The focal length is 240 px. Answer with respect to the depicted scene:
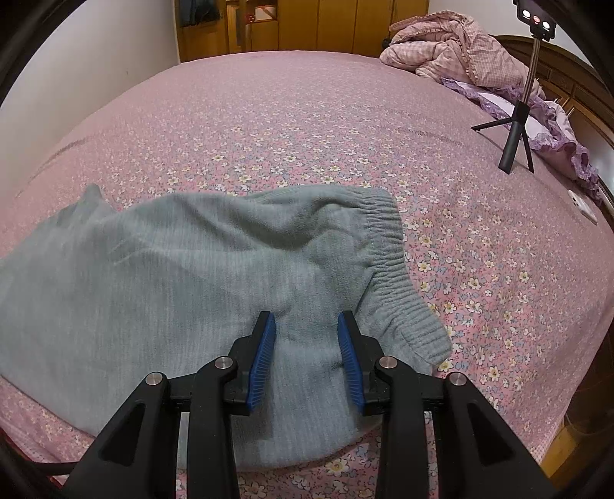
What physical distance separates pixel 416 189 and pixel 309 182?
0.102 meters

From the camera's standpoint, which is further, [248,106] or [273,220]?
[248,106]

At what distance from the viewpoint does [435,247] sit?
0.155 metres

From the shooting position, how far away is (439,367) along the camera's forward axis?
0.105 m

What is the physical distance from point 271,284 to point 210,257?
0.138 ft

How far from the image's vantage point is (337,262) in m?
0.130

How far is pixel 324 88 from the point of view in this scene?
382 millimetres

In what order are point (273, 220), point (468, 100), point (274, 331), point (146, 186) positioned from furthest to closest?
point (468, 100) > point (146, 186) > point (273, 220) > point (274, 331)

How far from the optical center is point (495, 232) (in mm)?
168

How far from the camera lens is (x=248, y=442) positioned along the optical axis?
0.083 meters

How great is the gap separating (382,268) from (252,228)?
0.269 feet

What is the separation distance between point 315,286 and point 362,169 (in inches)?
5.51

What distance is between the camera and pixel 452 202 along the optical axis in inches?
7.43

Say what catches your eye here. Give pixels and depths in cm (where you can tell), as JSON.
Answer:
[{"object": "elastic waistband", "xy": [388, 253], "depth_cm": 12.8}, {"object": "bundled pink quilt", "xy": [453, 46]}, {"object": "small black tripod", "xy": [516, 131]}]

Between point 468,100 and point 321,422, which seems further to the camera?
point 468,100

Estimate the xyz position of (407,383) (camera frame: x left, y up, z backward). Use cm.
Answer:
(-3.5, -4.1, -6.4)

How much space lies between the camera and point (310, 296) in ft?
0.413

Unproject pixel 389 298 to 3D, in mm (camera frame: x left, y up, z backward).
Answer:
(-47, -21, -118)
